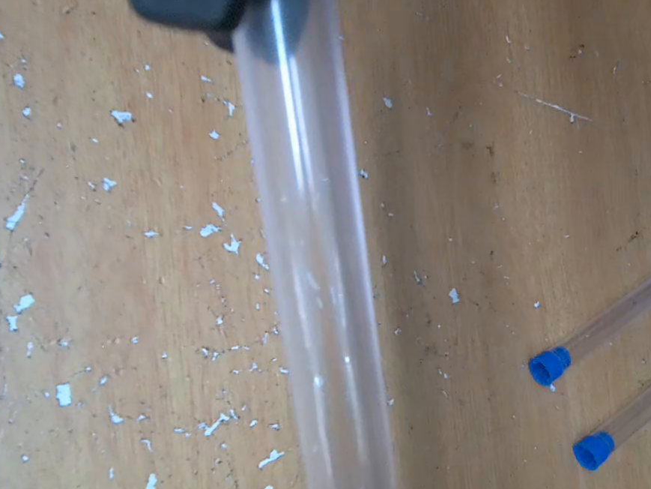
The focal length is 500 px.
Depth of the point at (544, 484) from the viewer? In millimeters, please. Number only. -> 268
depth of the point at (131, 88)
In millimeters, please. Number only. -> 238
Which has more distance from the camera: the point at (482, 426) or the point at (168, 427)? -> point at (482, 426)
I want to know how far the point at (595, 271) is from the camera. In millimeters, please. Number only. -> 308
